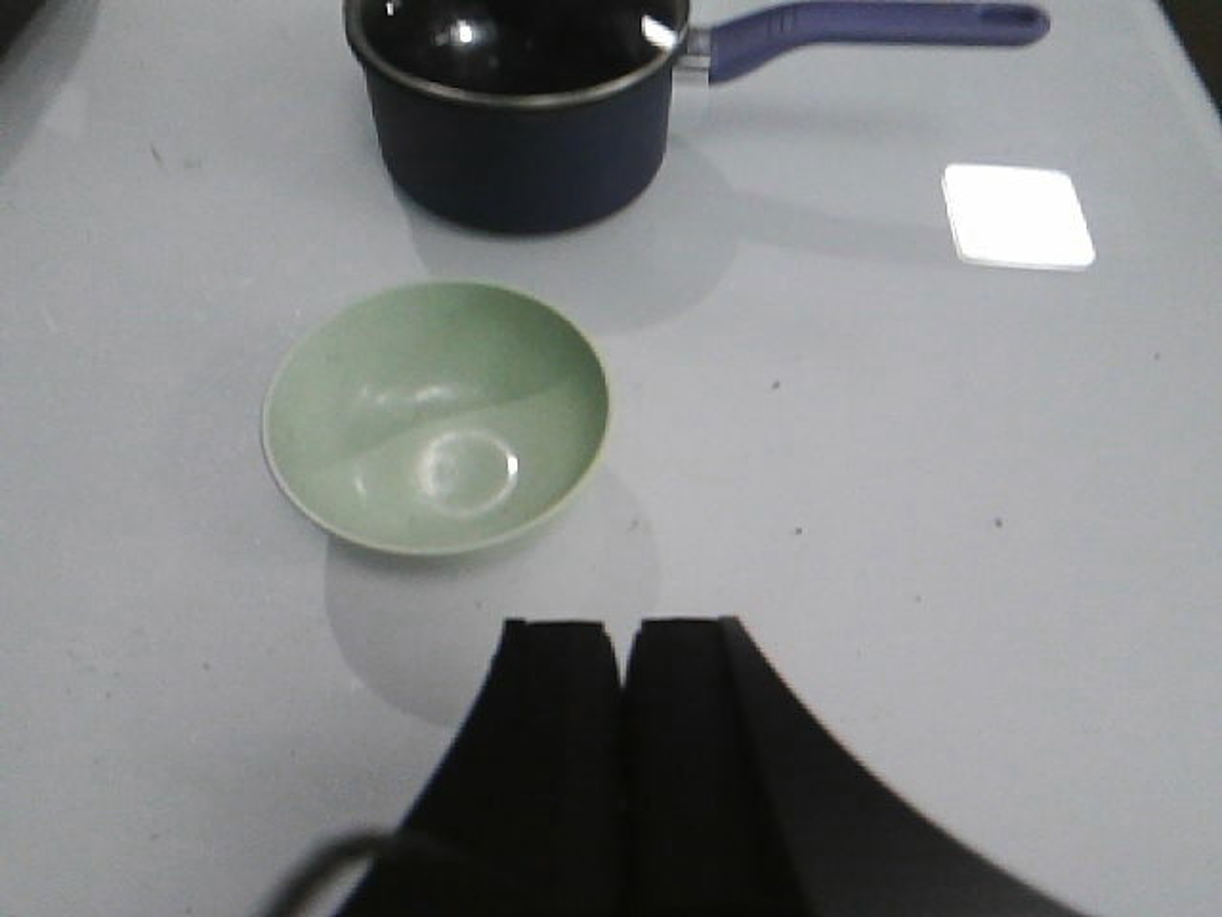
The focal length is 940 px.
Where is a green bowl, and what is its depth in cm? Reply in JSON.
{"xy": [434, 421], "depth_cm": 43.6}
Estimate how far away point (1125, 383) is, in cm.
46.4
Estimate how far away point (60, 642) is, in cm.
36.8
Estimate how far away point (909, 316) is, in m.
0.484
